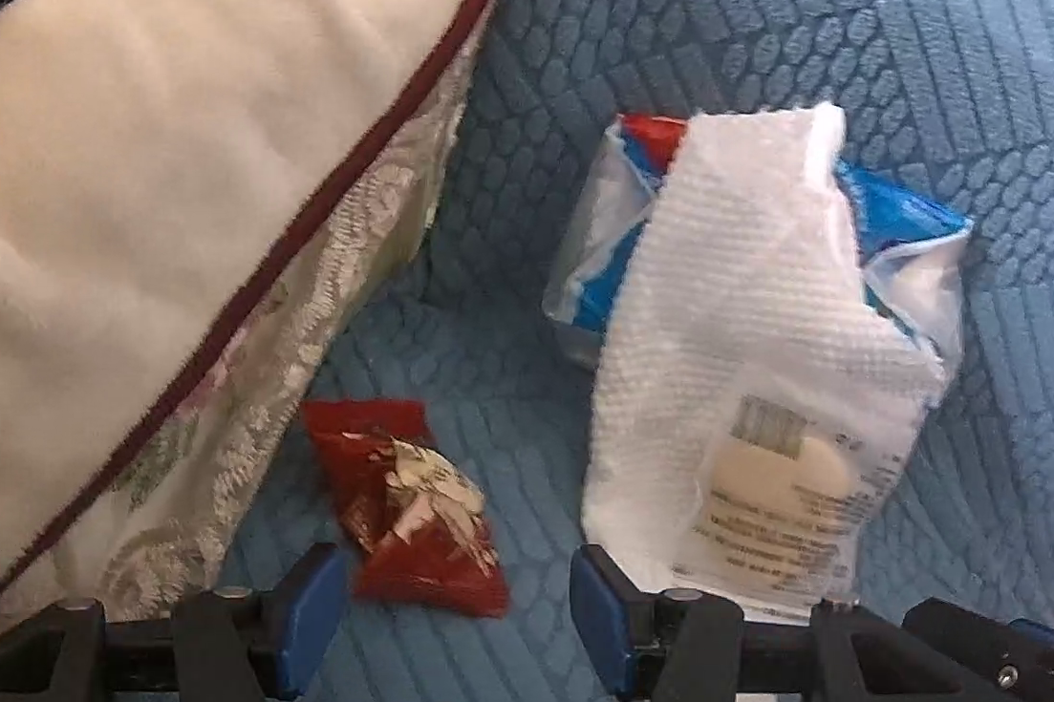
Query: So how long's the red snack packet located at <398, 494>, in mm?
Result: about 60mm
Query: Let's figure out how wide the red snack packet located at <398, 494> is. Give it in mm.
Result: about 37mm
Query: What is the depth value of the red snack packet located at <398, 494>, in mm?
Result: about 188mm
